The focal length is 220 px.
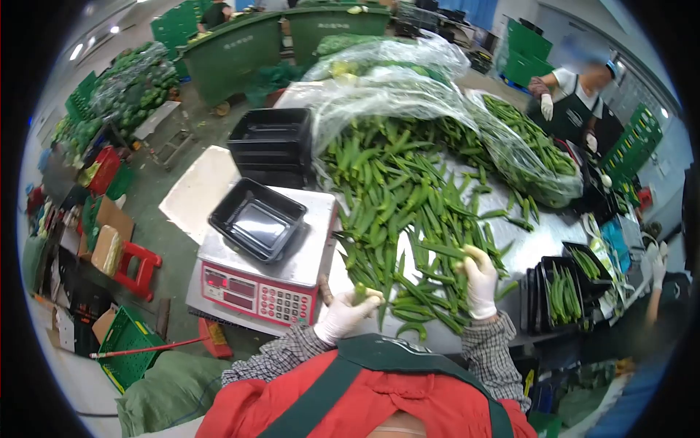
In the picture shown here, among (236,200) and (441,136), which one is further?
(441,136)

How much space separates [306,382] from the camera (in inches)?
7.15

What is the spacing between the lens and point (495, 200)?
67.4 cm

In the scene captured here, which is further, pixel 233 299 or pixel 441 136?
pixel 441 136

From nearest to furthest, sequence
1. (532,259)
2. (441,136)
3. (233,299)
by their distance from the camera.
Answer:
(233,299), (532,259), (441,136)

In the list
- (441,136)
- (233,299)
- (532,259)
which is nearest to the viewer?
(233,299)

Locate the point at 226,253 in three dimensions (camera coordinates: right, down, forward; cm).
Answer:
(-28.9, 7.1, 42.6)

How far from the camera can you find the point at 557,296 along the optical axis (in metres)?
0.351

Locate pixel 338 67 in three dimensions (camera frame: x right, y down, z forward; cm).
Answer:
(-15.9, -124.0, 149.4)

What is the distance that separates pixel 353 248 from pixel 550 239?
0.757 m

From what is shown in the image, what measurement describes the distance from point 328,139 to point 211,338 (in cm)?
135.8

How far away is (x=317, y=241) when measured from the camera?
0.457m

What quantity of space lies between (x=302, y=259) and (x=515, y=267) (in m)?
0.624

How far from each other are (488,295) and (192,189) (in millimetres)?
1149

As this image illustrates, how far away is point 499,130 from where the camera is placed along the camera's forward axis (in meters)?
0.644

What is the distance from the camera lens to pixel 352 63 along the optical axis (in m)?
1.472

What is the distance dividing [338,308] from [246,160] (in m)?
0.440

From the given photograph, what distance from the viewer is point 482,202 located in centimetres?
66.1

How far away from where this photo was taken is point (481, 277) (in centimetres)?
34.3

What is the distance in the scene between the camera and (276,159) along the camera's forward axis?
1.707 ft

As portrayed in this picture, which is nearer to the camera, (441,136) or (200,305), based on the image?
(200,305)

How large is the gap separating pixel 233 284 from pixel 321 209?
27.4 centimetres

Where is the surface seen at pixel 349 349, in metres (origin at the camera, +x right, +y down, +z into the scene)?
(-0.011, 0.157, 0.242)
